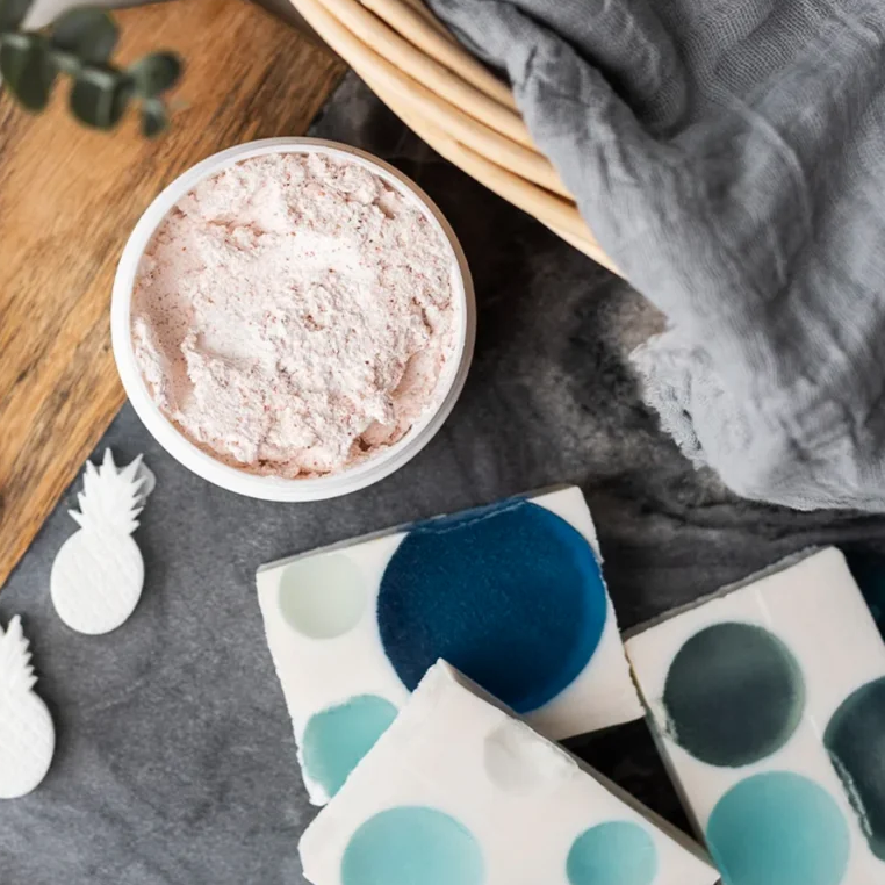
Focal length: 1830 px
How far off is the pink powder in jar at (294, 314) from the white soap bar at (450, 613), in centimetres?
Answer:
around 8.8 centimetres
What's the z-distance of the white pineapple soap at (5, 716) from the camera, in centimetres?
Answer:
around 46.2 centimetres
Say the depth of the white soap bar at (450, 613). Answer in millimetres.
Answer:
around 460 millimetres
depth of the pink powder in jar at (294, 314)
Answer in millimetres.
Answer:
around 430 millimetres
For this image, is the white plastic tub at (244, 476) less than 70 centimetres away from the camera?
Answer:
yes
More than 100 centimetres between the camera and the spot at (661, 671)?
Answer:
no
